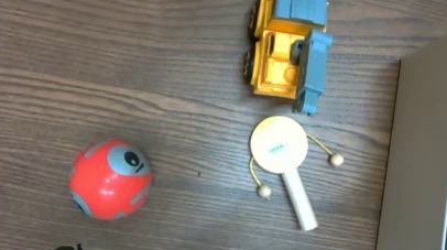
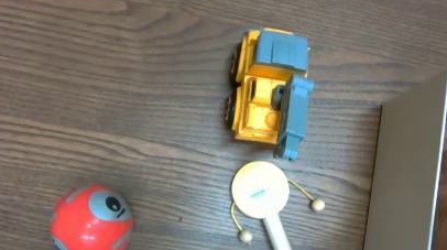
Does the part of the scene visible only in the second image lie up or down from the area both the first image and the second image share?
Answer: Up
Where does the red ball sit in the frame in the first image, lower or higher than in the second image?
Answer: Higher
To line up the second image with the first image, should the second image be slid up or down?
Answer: Up
